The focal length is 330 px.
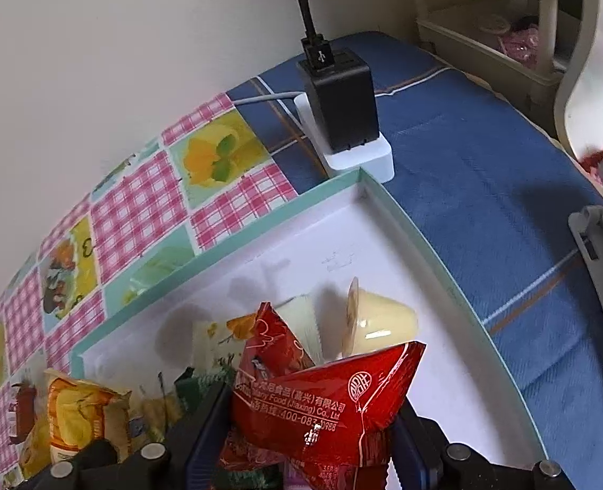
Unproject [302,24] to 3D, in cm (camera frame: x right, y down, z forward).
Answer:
(0.1, -29.6, 36.3)

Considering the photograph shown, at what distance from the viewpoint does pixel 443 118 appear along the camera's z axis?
26.3 centimetres

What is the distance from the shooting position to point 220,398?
93 mm

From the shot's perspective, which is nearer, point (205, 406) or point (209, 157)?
point (205, 406)

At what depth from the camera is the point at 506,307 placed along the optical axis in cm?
17.1

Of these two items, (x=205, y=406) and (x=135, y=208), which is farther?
(x=135, y=208)

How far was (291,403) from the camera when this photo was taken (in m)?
0.09

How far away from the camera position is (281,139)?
0.31m

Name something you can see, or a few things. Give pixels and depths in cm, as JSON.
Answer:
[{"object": "black charger", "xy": [341, 98], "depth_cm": 19.2}, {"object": "red triangular packet", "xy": [328, 401], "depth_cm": 8.7}, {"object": "blue cloth", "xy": [482, 183], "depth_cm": 21.9}, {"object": "jelly cup", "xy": [381, 321], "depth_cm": 15.8}]

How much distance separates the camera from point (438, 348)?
0.17m

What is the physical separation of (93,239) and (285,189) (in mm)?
241

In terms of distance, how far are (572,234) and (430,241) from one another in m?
0.11

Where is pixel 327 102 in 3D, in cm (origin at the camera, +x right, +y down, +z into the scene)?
(1.6, -9.0, 19.3)

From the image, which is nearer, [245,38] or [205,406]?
[205,406]

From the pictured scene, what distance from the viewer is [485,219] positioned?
0.669 feet

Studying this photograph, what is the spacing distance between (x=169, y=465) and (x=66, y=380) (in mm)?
120

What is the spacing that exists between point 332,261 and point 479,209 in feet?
0.37

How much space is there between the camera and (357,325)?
155mm
